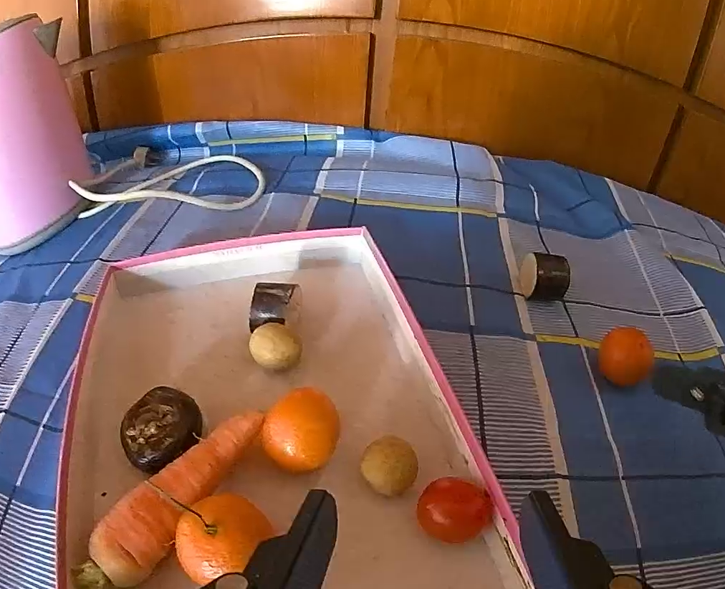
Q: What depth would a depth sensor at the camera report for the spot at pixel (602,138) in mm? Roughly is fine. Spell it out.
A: four hundred eighty-one millimetres
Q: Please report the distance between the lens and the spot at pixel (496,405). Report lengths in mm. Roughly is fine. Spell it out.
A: two hundred thirty-one millimetres
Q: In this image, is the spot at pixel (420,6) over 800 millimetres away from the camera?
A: no
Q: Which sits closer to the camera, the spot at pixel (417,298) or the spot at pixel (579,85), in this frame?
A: the spot at pixel (417,298)
